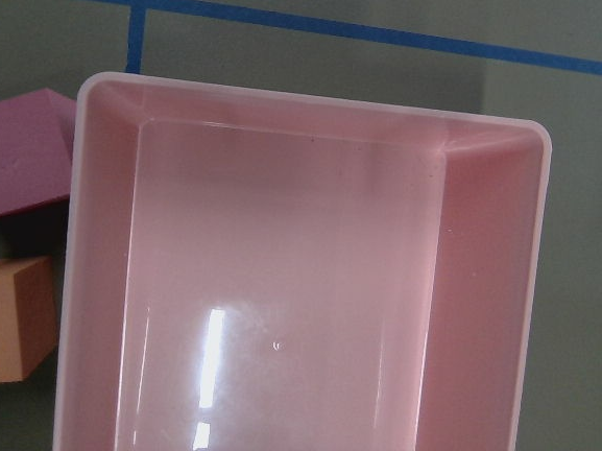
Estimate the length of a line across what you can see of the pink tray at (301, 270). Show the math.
Actual size ≈ 24.9 cm
Edges: (68, 261), (531, 294)
Apparent size = √((531 − 68)² + (294 − 261)²) = 464 px
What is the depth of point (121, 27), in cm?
32.8
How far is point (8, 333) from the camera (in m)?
0.277
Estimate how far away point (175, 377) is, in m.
0.344
